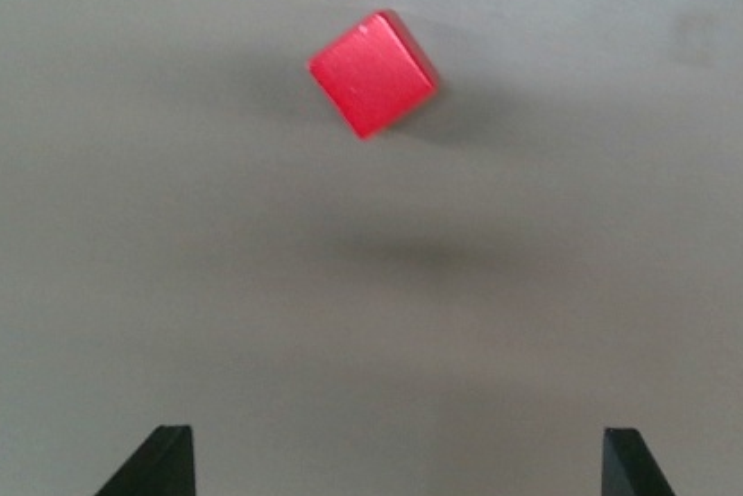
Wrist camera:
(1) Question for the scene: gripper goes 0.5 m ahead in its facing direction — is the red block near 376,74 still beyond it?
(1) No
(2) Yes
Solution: 1
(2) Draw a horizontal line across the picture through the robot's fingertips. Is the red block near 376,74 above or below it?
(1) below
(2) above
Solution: 2
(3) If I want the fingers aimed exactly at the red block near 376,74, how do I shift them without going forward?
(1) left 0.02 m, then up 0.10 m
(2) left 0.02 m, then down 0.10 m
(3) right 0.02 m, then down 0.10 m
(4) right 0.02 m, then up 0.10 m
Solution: 1
